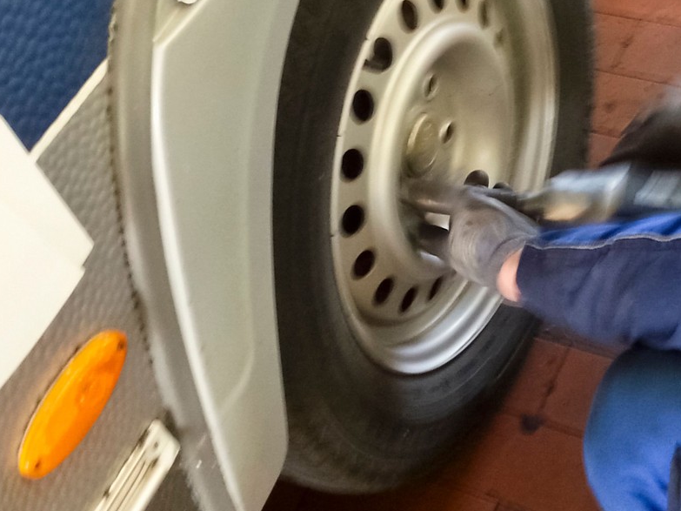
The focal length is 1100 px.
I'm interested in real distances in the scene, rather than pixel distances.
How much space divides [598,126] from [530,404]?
53cm

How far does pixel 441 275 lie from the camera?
1442 mm

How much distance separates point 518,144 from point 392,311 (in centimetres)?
34

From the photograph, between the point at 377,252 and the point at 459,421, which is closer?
the point at 377,252

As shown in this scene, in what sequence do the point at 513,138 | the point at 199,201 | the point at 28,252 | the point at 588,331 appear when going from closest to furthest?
1. the point at 28,252
2. the point at 199,201
3. the point at 588,331
4. the point at 513,138

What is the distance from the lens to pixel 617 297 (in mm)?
1115

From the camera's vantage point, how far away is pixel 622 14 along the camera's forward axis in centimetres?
208

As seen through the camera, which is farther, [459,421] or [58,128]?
[459,421]

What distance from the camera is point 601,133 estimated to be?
192 cm

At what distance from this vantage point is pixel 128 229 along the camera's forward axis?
0.85 metres

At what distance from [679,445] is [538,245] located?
0.88 feet

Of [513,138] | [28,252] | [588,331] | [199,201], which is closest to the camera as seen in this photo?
[28,252]

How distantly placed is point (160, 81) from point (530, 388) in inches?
42.6

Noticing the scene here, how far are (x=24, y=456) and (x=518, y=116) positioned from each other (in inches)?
36.2

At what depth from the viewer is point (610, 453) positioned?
50.8 inches

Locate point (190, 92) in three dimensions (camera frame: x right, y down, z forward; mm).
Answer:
(-113, -124, 843)

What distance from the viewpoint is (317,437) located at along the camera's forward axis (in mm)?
1239

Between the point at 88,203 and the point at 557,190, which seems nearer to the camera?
the point at 88,203

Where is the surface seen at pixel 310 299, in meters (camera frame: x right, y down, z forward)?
(-0.03, 0.04, 1.15)

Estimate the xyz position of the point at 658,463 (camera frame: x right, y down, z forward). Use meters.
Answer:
(0.36, 0.23, 1.24)

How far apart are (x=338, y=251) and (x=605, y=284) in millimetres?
299

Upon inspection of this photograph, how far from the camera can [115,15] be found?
79 centimetres

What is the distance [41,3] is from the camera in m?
0.73
